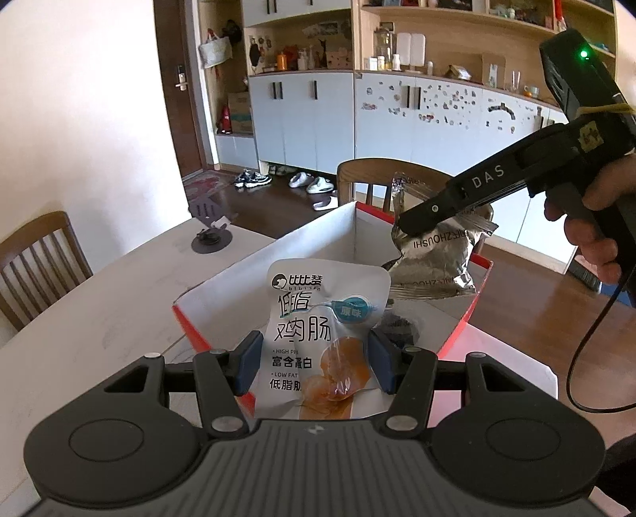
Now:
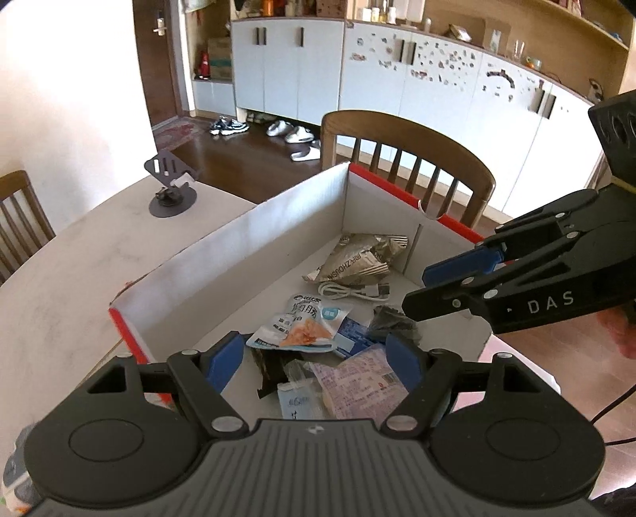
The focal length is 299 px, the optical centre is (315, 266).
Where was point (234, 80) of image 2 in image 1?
[255, 133]
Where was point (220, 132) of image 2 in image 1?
[244, 185]
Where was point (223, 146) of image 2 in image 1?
[248, 199]
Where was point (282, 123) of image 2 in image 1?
[303, 175]
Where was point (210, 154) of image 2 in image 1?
[235, 206]
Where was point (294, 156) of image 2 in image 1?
[316, 206]
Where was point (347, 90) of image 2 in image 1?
[361, 139]
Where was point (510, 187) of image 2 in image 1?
[521, 217]
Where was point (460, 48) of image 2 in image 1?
[461, 87]
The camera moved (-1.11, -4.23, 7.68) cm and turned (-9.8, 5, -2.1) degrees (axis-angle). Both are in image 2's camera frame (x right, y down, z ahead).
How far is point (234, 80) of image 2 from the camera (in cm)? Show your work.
Same point in image 1: (255, 133)
Lens distortion: too large to triangulate
Depth by eye ≈ 200.0 cm
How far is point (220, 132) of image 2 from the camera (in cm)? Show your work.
Same point in image 1: (244, 185)
Lens distortion: too large to triangulate
Depth by eye ≈ 219.2 cm
